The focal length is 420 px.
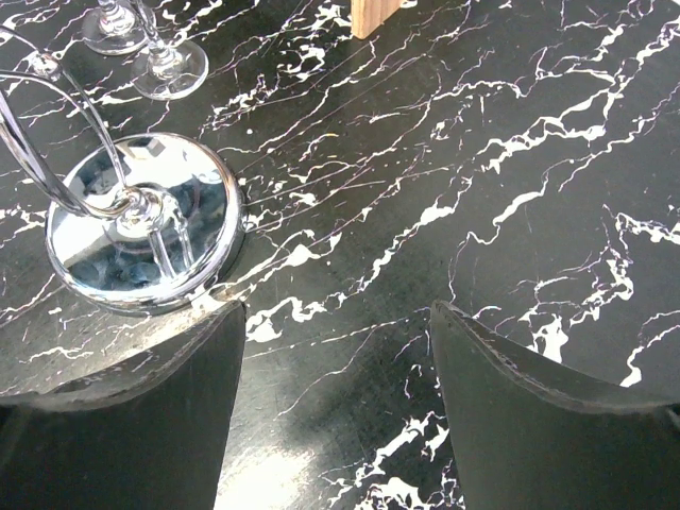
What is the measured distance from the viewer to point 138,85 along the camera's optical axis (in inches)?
14.52

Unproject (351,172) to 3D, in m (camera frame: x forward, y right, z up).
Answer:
(0.339, 0.006, 0.071)

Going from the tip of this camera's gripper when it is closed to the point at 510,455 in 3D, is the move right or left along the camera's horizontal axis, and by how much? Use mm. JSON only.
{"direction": "right", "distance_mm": 34}

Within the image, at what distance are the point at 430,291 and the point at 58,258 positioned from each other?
10.46 inches

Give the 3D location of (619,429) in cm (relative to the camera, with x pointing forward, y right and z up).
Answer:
(4.8, 3.3, -2.0)

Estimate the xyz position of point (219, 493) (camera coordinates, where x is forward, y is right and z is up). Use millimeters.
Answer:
(258, -78, -147)

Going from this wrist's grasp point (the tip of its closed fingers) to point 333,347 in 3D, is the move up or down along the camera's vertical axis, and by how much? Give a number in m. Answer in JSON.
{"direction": "down", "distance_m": 0.042}

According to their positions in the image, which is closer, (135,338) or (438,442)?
(438,442)

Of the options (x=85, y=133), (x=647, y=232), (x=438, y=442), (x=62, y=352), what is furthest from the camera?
(x=85, y=133)

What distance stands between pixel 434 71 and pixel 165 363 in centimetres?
36.6

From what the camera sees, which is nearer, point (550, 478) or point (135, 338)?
point (550, 478)

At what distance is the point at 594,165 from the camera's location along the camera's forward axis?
34.2 centimetres

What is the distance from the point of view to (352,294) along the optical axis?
30.3 centimetres

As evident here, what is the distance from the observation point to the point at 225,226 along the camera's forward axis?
30.3cm

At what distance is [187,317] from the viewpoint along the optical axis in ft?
0.976

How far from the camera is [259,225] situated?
32.2 centimetres

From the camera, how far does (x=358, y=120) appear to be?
35.7cm

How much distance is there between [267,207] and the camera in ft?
1.075

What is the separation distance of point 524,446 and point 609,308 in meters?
0.277

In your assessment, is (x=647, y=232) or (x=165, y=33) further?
(x=165, y=33)

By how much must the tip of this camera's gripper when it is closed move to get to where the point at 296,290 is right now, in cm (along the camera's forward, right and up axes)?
(15.5, -3.3, -0.3)

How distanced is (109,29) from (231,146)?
0.594 ft

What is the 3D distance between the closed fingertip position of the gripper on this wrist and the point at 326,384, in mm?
147

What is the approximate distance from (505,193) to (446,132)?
0.072 metres

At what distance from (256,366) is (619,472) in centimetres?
25.5

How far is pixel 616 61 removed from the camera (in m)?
0.380

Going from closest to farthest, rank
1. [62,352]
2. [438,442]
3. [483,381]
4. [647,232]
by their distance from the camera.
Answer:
[483,381] → [438,442] → [62,352] → [647,232]
